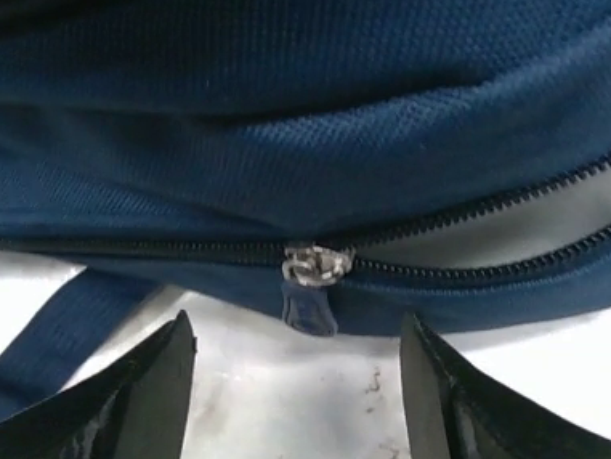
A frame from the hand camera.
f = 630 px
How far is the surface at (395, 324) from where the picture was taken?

The depth is 16.2 cm.

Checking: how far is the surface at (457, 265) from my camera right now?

It's 13.1 cm away.

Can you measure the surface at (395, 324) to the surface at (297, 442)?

Looks like 6.4 cm.

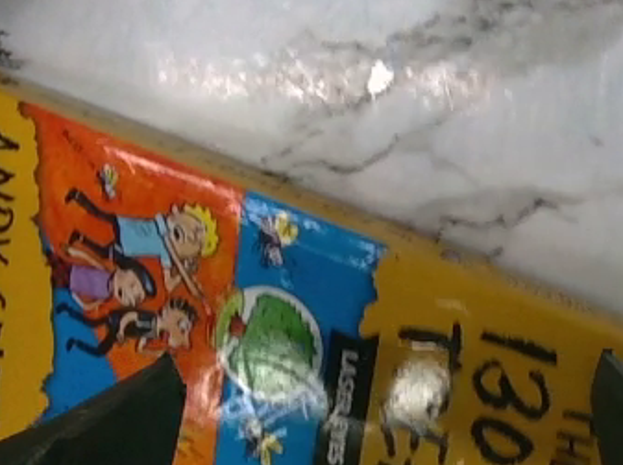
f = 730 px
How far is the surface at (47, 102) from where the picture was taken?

The depth is 19.5 cm.

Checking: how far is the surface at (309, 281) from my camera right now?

It's 17.0 cm away.

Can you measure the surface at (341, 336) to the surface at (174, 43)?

Looks like 9.0 cm.

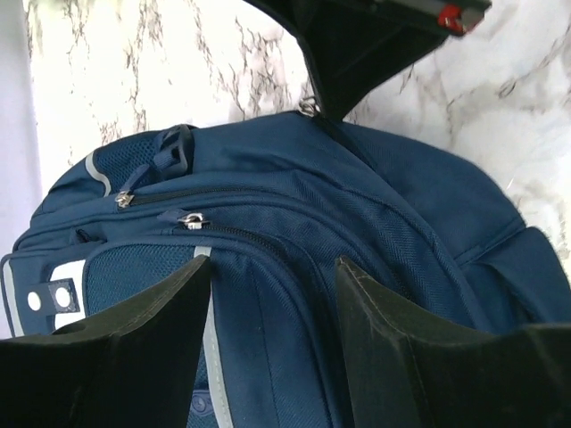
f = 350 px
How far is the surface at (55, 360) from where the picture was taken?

The depth is 4.9 cm.

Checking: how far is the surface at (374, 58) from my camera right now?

It's 16.4 cm away.

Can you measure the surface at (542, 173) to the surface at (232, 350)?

Looks like 24.2 cm.

